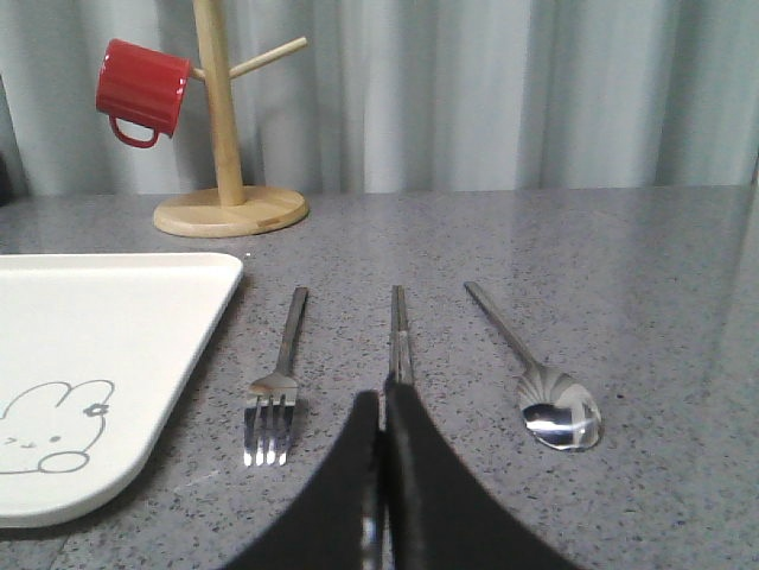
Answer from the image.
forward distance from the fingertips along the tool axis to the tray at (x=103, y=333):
0.224 metres
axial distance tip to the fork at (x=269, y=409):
0.127 metres
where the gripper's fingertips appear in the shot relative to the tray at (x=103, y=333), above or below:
below
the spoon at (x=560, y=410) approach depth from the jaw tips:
0.132 metres
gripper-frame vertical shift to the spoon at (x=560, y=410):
0.083 metres down
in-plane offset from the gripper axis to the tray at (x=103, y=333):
0.171 metres left, 0.090 metres down
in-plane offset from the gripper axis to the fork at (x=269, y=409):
0.052 metres left, 0.080 metres down
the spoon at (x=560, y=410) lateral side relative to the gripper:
right
